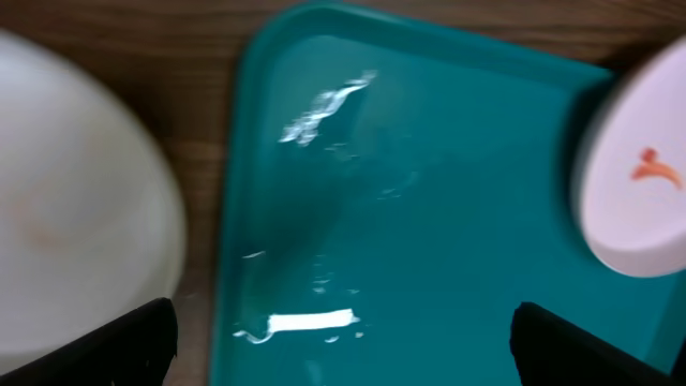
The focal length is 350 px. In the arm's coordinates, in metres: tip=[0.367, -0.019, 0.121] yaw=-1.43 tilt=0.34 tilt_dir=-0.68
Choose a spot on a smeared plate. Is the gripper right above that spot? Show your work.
Smeared plate: at (632, 183)
Going straight down, the gripper lands at: (292, 203)
Gap right in the image ≈ 0.271 m
Gap up in the image ≈ 0.002 m
Image right, in the arm's axes = (cos(yaw), sin(yaw)) = (cos(-1.43), sin(-1.43)) = (0.140, -0.990)
Image up, in the arm's axes = (-sin(yaw), cos(yaw)) = (0.990, 0.140)
Move = gap right · image right + gap up · image up = 0.271 · (0.140, -0.990) + 0.002 · (0.990, 0.140) = (0.040, -0.268) m
Goal = tip + move = (0.367, -0.019) + (0.040, -0.268) = (0.407, -0.287) m
Distance to move = √(0.040² + (-0.268)²) = 0.271 m
Lined up (within 0.02 m)? 0.271 ≥ 0.02, so no
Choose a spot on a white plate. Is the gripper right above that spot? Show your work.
White plate: at (75, 214)
Going straight down, the gripper lands at: (292, 203)
Gap right in the image ≈ -0.118 m
Gap up in the image ≈ 0.001 m
Image right, in the arm's axes = (cos(yaw), sin(yaw)) = (cos(-1.43), sin(-1.43)) = (0.140, -0.990)
Image up, in the arm's axes = (-sin(yaw), cos(yaw)) = (0.990, 0.140)
Move = gap right · image right + gap up · image up = -0.118 · (0.140, -0.990) + 0.001 · (0.990, 0.140) = (-0.016, 0.117) m
Goal = tip + move = (0.367, -0.019) + (-0.016, 0.117) = (0.351, 0.098) m
Distance to move = √((-0.016)² + 0.117²) = 0.118 m
Lined up (within 0.02 m)? 0.118 ≥ 0.02, so no
